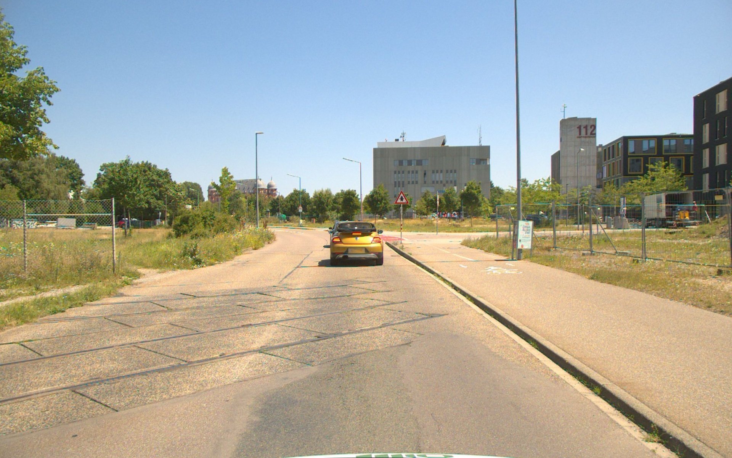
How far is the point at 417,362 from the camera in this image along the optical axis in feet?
21.9

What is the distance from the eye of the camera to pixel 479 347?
293 inches

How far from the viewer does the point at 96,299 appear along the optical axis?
1184cm

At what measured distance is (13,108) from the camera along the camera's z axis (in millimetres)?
16289

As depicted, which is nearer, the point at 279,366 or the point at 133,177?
the point at 279,366

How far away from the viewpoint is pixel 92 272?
16.0m

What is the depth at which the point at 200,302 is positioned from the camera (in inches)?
455

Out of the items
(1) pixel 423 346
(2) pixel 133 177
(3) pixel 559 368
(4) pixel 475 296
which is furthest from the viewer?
(2) pixel 133 177

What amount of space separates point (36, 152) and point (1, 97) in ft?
6.23

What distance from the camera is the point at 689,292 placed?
11.0 metres

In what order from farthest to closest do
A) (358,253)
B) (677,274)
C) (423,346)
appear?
1. (358,253)
2. (677,274)
3. (423,346)

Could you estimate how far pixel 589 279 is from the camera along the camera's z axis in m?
14.1

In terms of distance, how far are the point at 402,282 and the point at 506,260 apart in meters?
6.26

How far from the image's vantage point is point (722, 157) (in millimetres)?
73490

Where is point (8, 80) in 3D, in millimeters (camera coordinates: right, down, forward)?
(-9372, -3543, 15861)

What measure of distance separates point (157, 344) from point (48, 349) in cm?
129

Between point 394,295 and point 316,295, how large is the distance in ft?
5.28

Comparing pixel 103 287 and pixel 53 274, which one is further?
pixel 53 274

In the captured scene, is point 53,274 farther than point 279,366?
Yes

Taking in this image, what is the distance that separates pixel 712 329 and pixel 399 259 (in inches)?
646

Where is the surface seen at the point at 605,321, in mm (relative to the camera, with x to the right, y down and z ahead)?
(3243, 1277, 8552)

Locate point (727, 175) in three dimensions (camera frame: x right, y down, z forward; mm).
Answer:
(41631, -5530, 72018)

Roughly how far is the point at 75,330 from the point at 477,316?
5.99m
